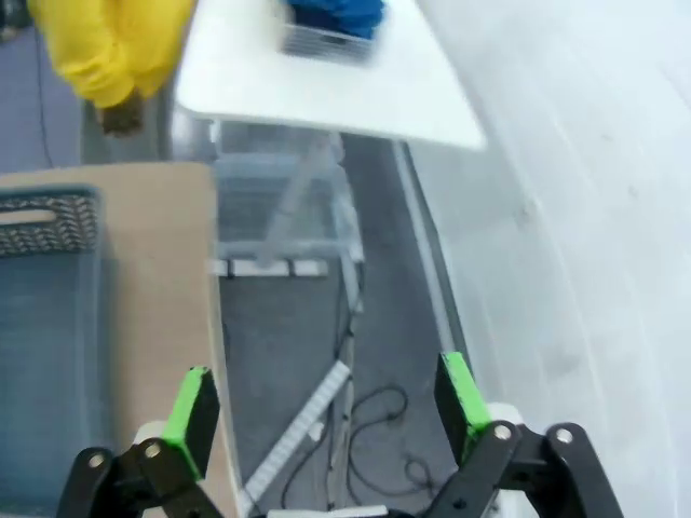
Determine whether the surface at <598, 29> is positioned at a distance of less than 0.3 meters from the camera.

No

Determine whether the surface at <395, 382> is positioned at a distance of less than 3 meters from the camera.

Yes

Determine whether the surface at <238, 289> is positioned at a distance of less than 0.59 meters from the camera.

No

Determine whether the surface at <119, 213> is positioned at a distance of less than 0.17 meters from the camera.

No

